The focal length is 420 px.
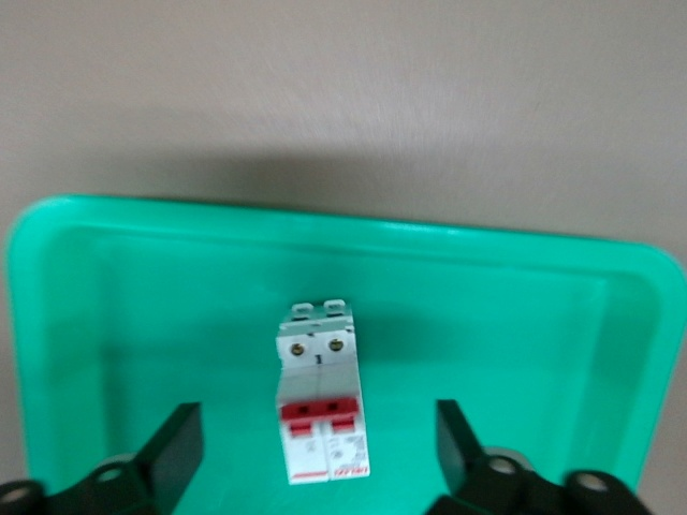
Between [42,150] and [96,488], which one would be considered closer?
[96,488]

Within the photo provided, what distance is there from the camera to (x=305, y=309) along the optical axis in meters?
0.22

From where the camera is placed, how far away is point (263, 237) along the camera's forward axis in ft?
0.63

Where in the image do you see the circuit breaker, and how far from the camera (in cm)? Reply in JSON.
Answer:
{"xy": [318, 401], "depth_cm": 17.1}

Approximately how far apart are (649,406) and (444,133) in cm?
17.8

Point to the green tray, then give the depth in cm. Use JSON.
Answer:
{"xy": [160, 279], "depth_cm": 22.5}

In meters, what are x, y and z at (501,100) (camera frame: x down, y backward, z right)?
(-0.080, -0.207, 0.078)

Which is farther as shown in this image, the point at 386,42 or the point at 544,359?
the point at 544,359

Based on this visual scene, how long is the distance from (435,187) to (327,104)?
6.9cm

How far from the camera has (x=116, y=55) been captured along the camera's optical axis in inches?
7.76

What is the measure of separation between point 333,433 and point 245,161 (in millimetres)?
137

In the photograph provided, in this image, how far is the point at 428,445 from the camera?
0.25 meters

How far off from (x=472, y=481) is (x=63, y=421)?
223 millimetres

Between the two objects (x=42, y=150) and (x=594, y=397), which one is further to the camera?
(x=594, y=397)

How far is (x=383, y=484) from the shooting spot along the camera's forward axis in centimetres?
25.9

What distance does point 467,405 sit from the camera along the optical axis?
9.70 inches

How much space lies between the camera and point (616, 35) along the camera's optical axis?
201 mm

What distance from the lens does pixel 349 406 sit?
17.1cm

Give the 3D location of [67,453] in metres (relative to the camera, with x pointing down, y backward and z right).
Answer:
(0.108, -0.228, -0.154)
